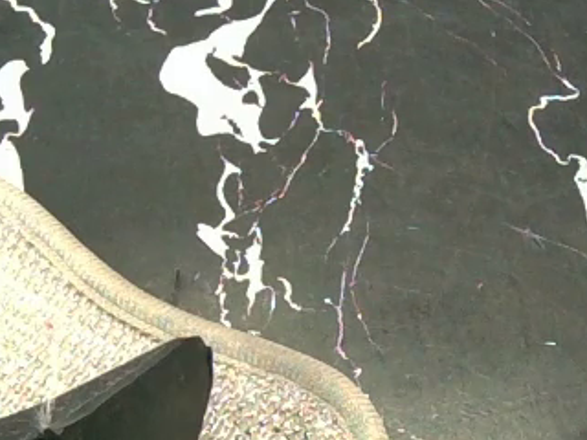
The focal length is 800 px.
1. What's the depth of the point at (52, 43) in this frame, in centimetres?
Depth: 23.2 centimetres.
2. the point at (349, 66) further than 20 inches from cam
No.
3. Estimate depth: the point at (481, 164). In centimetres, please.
Depth: 20.6 centimetres.
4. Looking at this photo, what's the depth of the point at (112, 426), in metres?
Looks like 0.115 metres.
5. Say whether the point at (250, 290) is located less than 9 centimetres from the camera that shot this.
No.
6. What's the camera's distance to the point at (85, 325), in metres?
Close to 0.183 metres.
